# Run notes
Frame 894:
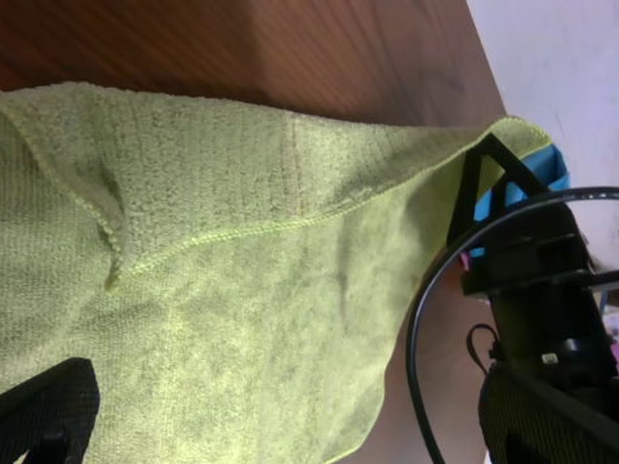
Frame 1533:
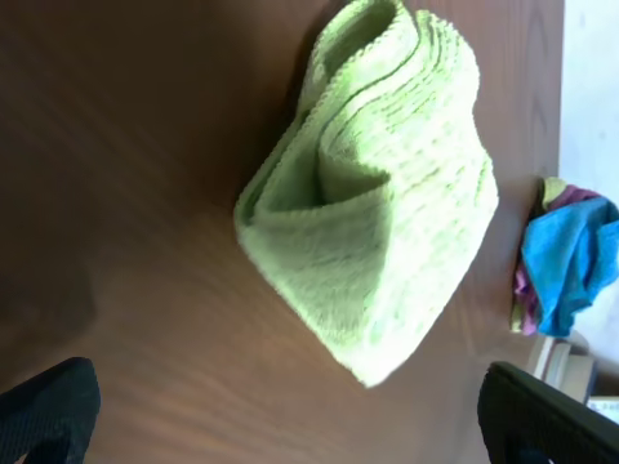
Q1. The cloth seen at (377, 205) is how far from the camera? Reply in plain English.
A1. Roughly 12.1 cm.

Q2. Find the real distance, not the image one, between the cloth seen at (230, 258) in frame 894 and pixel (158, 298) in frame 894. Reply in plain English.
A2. Best guess: 4.2 cm.

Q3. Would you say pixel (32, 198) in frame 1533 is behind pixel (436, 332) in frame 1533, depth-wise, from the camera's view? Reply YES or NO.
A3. NO.

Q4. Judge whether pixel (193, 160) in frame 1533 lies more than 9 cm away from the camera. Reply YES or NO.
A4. YES.

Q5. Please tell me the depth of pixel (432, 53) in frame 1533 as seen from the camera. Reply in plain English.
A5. Pixel (432, 53) in frame 1533 sits about 14.4 cm away.

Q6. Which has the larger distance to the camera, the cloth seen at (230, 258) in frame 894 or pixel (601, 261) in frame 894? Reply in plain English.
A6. Looks like pixel (601, 261) in frame 894.

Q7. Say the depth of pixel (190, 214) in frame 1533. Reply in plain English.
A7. I'd say 12.9 cm.

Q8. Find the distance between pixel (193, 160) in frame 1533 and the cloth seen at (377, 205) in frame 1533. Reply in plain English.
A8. The distance is about 5.6 cm.

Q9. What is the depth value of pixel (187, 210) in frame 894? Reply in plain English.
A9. 17.7 cm.

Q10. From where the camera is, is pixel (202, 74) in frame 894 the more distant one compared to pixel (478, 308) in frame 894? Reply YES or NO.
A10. NO.

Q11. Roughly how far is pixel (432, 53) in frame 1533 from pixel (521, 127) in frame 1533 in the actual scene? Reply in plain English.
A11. 33.1 cm

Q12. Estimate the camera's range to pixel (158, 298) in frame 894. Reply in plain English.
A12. It's about 18.4 cm away.

